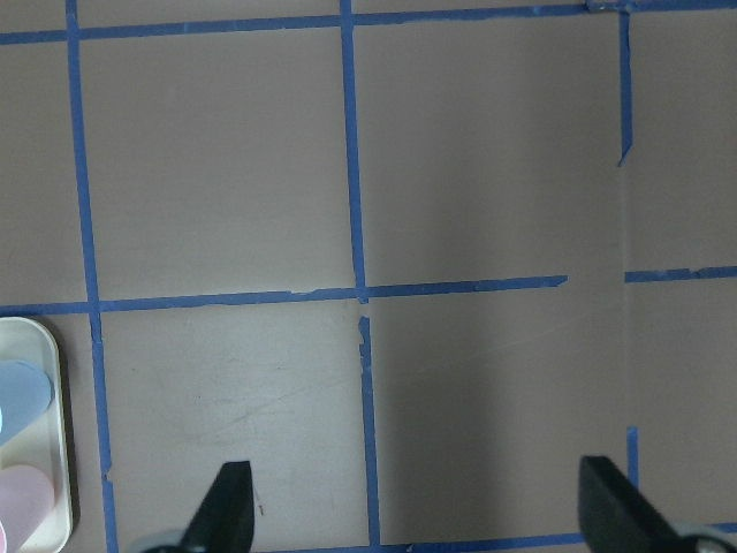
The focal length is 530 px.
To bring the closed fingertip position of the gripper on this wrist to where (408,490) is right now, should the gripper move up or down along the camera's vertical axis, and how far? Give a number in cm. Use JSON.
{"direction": "down", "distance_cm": 13.7}

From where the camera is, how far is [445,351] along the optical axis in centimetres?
48.5

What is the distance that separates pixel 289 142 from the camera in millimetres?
473

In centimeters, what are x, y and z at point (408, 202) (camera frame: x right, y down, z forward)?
(3.3, -6.8, 47.8)

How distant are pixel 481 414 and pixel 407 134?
26.2 cm

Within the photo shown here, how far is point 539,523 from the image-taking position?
0.49 m

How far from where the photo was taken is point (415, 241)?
0.48 m

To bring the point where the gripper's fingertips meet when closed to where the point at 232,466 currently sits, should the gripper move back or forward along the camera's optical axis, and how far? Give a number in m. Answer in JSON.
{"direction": "back", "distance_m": 0.019}

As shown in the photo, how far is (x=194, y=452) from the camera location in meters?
0.49

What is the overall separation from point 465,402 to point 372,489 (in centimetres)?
11.7

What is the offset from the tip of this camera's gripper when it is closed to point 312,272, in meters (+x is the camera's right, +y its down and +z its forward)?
(-0.066, -0.063, 0.320)

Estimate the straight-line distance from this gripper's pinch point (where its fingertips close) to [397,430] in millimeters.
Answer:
338

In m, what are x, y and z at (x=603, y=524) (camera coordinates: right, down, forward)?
(0.056, 0.059, 0.129)

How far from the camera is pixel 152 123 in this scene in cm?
47.1

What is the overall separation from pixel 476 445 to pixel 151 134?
1.326ft

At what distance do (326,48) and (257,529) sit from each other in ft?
1.44

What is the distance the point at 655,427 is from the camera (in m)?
0.49

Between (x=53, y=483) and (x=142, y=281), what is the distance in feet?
0.66

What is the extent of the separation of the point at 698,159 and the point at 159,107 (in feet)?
1.58

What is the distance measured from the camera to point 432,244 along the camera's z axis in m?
0.48

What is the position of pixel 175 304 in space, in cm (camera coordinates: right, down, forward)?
(-17.6, 2.3, 48.0)

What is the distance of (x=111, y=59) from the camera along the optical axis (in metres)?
0.47
